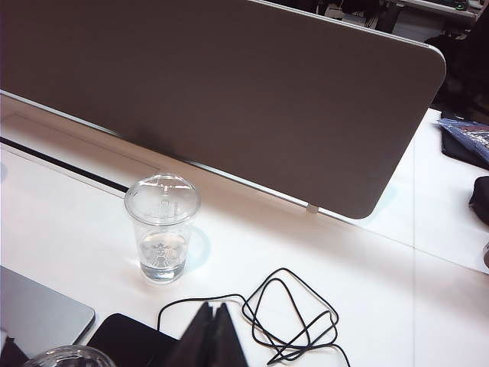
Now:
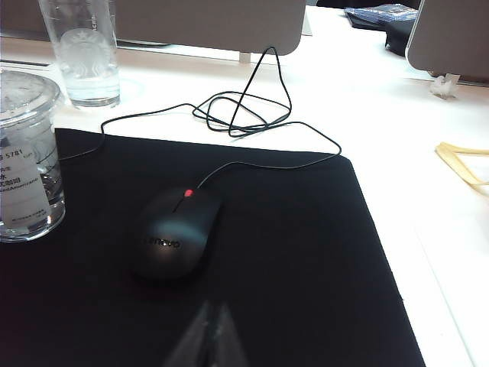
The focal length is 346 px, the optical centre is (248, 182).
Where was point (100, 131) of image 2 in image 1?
[156, 325]
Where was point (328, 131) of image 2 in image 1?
out of view
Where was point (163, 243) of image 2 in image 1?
out of view
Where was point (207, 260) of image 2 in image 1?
out of view
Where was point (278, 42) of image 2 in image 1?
[351, 208]
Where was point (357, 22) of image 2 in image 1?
[449, 143]
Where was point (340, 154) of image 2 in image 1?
out of view
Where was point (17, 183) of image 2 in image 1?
out of view
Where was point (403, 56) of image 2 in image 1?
[484, 225]
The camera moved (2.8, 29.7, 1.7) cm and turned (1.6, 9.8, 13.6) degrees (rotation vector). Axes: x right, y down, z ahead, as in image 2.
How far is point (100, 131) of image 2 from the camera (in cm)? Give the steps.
Same point in image 1: (156, 325)
Lens distortion: small
With the camera's turn undone = (156, 325) rotated by (-1.6, -9.8, -13.6) degrees = (129, 371)
Shift in y = 371 − 131 = 240 px
Pixels from centre = 371 − 182 = 189 px
Depth = (focal length × move down − pixels from centre × move ahead) / shift = (346 × 29.7 − 189 × 1.7) / 240 = (10276.2 − 321.3) / 240 = 9954.9 / 240 = 41.5 cm
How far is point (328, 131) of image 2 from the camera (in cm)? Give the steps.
Same point in image 1: out of view, so can't triangulate
Depth by eye ≈ 46.9 cm
